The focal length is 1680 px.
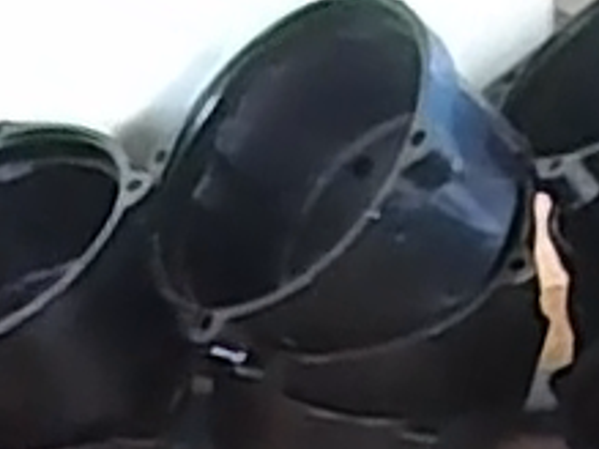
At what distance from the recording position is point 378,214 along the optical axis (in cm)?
53.1

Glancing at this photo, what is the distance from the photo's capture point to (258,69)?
631mm

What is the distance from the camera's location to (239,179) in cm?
64.3

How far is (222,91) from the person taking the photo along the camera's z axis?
2.062ft

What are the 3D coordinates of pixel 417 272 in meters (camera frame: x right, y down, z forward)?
(0.039, 0.016, 0.557)

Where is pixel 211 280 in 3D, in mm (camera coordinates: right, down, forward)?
(-34, 22, 646)

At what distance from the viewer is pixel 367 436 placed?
1.953 feet

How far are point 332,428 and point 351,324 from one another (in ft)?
0.166

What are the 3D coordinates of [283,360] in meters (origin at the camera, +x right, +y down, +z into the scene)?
(-0.006, 0.046, 0.572)

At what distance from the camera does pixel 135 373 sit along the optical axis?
0.625m

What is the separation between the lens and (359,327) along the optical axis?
0.565 m

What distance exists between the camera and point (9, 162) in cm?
65.2

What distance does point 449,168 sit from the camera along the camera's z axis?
0.533 meters
